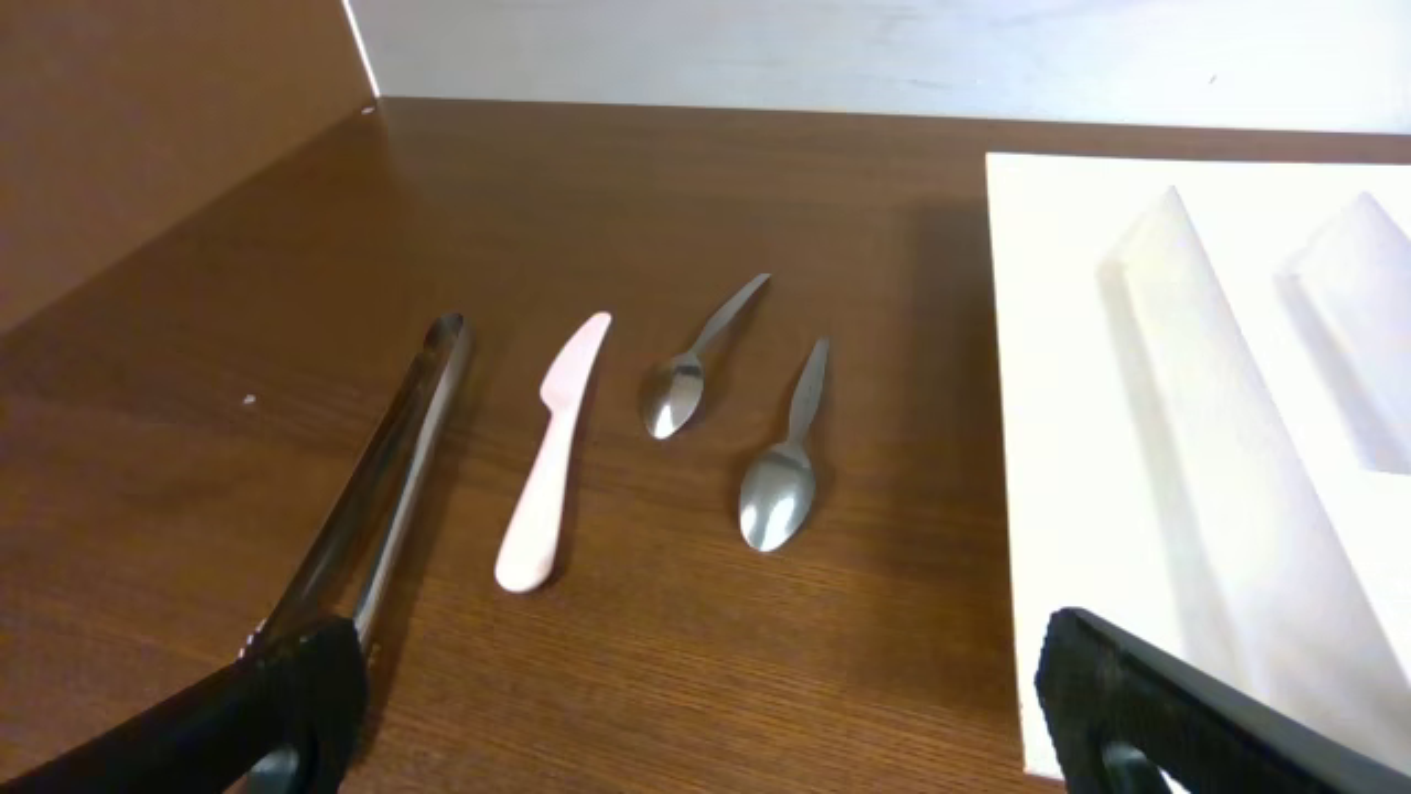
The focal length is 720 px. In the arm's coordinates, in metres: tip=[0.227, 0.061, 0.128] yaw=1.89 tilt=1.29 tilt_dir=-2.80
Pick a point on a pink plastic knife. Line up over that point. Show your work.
Pink plastic knife: pixel (532, 537)
Spot straight below the gripper: below the picture
Gap right in the picture ≈ -0.077 m
Gap up in the picture ≈ 0.120 m
Picture right, in the arm's axes = (cos(yaw), sin(yaw)) = (cos(1.89), sin(1.89)) = (-0.314, 0.949)
Picture up, in the arm's axes = (-sin(yaw), cos(yaw)) = (-0.949, -0.314)
Move = gap right × picture right + gap up × picture up = -0.077 × (-0.314, 0.949) + 0.120 × (-0.949, -0.314) = (-0.090, -0.111) m
Goal = tip + move = (0.227, 0.061) + (-0.090, -0.111) = (0.137, -0.050) m
Distance to move = √((-0.090)² + (-0.111)²) = 0.143 m
Already lined up (within 0.02 m)? 0.143 ≥ 0.02, so no
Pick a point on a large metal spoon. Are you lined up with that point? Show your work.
Large metal spoon: pixel (673, 387)
Spot straight below the gripper: below the picture
Gap right in the picture ≈ -0.025 m
Gap up in the picture ≈ 0.196 m
Picture right, in the arm's axes = (cos(yaw), sin(yaw)) = (cos(1.89), sin(1.89)) = (-0.314, 0.949)
Picture up, in the arm's axes = (-sin(yaw), cos(yaw)) = (-0.949, -0.314)
Move = gap right × picture right + gap up × picture up = -0.025 × (-0.314, 0.949) + 0.196 × (-0.949, -0.314) = (-0.178, -0.085) m
Goal = tip + move = (0.227, 0.061) + (-0.178, -0.085) = (0.049, -0.024) m
Distance to move = √((-0.178)² + (-0.085)²) = 0.197 m
Lined up (within 0.02 m)? 0.197 ≥ 0.02, so no
